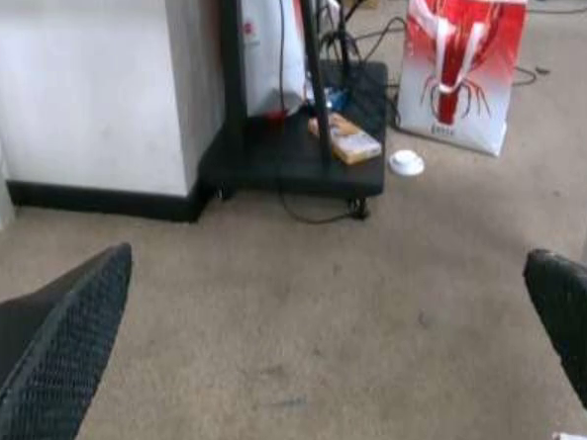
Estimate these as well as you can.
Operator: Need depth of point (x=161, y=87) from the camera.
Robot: 37.6 inches.
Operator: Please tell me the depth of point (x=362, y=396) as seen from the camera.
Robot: 28.4 inches.
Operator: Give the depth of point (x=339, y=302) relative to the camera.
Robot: 34.4 inches.
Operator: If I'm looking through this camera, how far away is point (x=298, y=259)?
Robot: 38.1 inches.
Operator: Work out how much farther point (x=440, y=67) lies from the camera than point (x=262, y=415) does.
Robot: 22.3 inches.
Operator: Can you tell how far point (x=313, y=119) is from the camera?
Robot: 47.2 inches.
